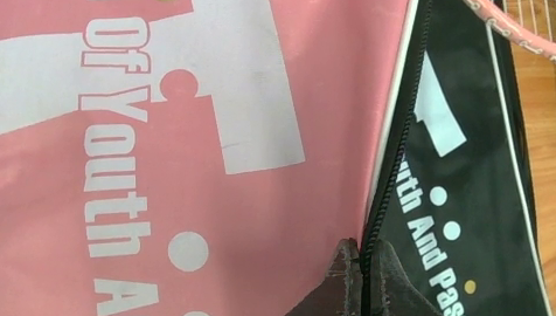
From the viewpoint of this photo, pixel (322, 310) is 9.1 centimetres away.
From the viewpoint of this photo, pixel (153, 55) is 19.4 centimetres away.
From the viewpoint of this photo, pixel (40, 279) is 20.0 centimetres away.
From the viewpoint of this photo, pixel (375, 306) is 9.3 centimetres away.
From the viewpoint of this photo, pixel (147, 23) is 19.5 centimetres away.
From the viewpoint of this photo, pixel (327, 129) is 16.4 centimetres away.
